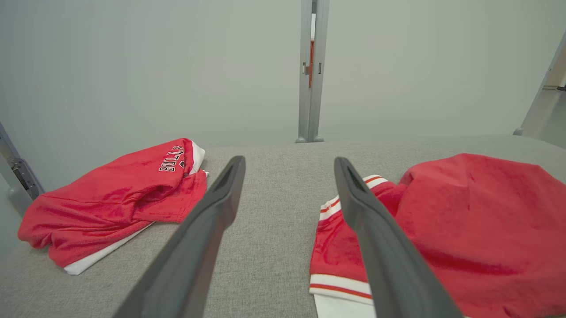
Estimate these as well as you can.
what depth is the surface at (269, 266) at
[m] -> Around 0.217 m.
Estimate depth: the surface at (85, 177). [m] -> Around 0.302 m.
Between the surface at (376, 106) and the surface at (281, 289), which is nearer the lens? -> The surface at (281, 289).
What distance is the surface at (128, 225) from the camera at in m? -> Around 0.250 m.
How far does the surface at (286, 92) lie from the point of view of this shot in m? -> Around 0.715 m.
